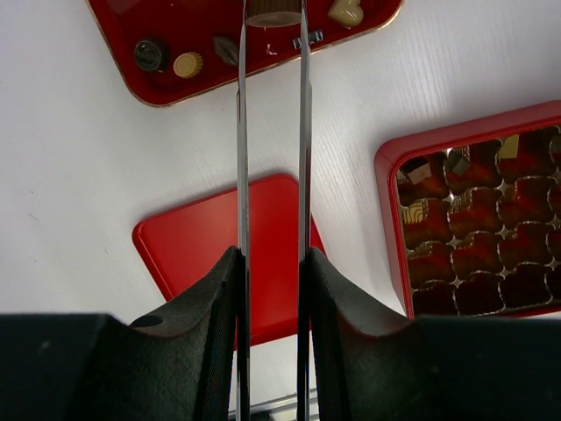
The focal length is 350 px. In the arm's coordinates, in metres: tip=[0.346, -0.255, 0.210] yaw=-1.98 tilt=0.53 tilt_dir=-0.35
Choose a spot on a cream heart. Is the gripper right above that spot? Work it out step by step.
Cream heart: pixel (345, 12)
Spot straight below the gripper: (281, 163)
Error right in the image: about 0.050 m
Error up in the image: about 0.125 m
Image right, in the arm's axes = (cos(yaw), sin(yaw)) = (cos(-1.98), sin(-1.98)) = (-0.398, -0.917)
Image up, in the arm's axes = (-sin(yaw), cos(yaw)) = (0.917, -0.398)
Move = error right * image right + error up * image up = 0.050 * (-0.398, -0.917) + 0.125 * (0.917, -0.398) = (0.095, -0.096) m
Target = tip + move = (0.346, -0.255) + (0.095, -0.096) = (0.441, -0.351) m
Length of the move = sqrt(0.095^2 + (-0.096)^2) = 0.135 m
Lined up (within 0.02 m)? 0.135 >= 0.02, so no
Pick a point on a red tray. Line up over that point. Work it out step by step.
Red tray: pixel (181, 24)
Spot straight below the gripper: (281, 163)
Error right in the image: about -0.084 m
Error up in the image: about 0.119 m
Image right, in the arm's axes = (cos(yaw), sin(yaw)) = (cos(-1.98), sin(-1.98)) = (-0.398, -0.917)
Image up, in the arm's axes = (-sin(yaw), cos(yaw)) = (0.917, -0.398)
Move = error right * image right + error up * image up = -0.084 * (-0.398, -0.917) + 0.119 * (0.917, -0.398) = (0.143, 0.030) m
Target = tip + move = (0.346, -0.255) + (0.143, 0.030) = (0.489, -0.225) m
Length of the move = sqrt(0.143^2 + 0.030^2) = 0.146 m
Lined up before the move (within 0.02 m)? 0.146 >= 0.02, so no
